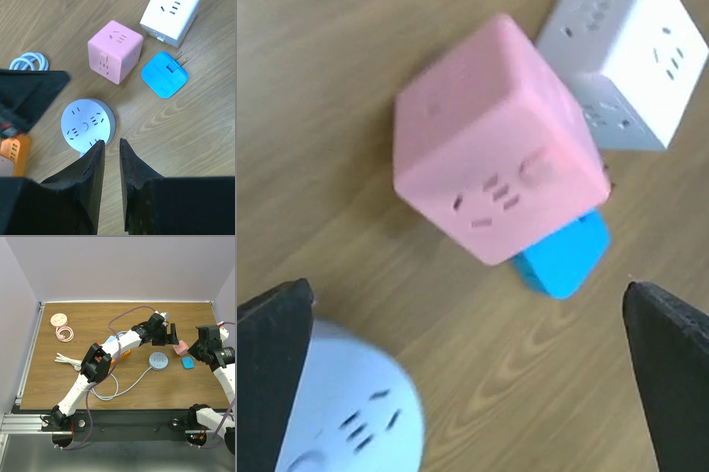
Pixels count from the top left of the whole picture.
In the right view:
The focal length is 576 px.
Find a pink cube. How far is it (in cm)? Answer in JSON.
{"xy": [494, 155], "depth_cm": 18.7}
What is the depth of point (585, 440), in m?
0.36
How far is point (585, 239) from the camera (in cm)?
30.4
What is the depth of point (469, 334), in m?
0.28
